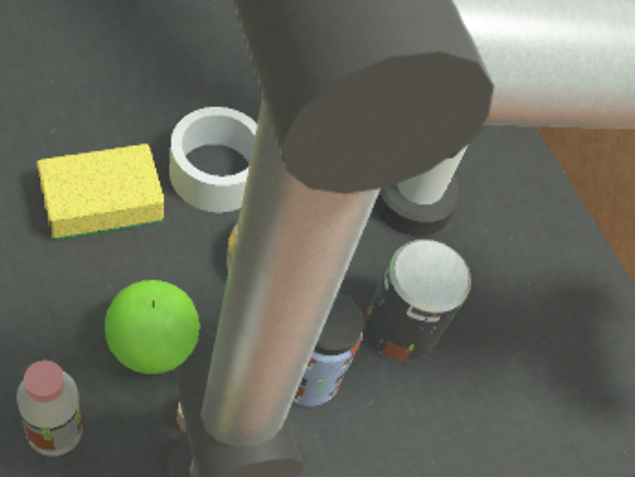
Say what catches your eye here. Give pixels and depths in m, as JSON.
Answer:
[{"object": "sponge", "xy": [100, 192], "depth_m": 0.900}, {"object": "can", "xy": [416, 299], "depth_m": 0.816}]

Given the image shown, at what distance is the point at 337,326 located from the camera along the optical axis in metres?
0.772

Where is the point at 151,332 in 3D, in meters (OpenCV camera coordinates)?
(-0.142, 0.080, 0.796)

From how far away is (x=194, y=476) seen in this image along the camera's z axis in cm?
74.1

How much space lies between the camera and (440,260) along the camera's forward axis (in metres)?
0.842

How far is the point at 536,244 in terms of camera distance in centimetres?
100.7

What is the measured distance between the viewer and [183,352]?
0.816 m

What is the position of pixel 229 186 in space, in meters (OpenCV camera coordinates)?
(-0.087, -0.050, 0.924)

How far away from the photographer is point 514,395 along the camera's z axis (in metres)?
0.907

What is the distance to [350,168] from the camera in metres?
0.344

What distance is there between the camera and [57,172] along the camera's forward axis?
90.4 centimetres
